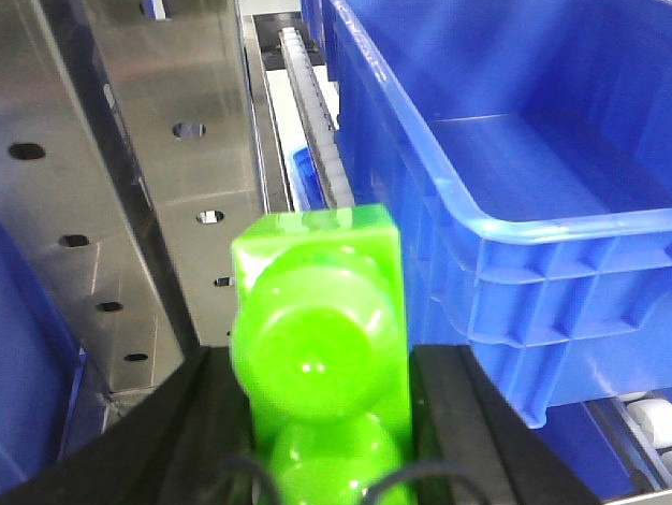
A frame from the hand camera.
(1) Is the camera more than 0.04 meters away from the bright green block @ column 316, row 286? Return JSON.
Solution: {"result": true}
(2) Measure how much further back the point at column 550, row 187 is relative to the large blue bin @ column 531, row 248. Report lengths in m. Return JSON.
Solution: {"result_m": 0.308}
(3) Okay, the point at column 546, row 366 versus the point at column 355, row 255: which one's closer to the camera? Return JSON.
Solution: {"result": "point at column 355, row 255"}
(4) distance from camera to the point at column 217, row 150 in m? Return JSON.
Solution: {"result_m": 0.222}
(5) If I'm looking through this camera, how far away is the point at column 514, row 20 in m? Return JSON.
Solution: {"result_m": 0.594}
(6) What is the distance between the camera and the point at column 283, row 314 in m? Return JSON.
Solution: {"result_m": 0.082}
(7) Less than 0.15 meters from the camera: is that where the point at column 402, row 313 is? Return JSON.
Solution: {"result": true}
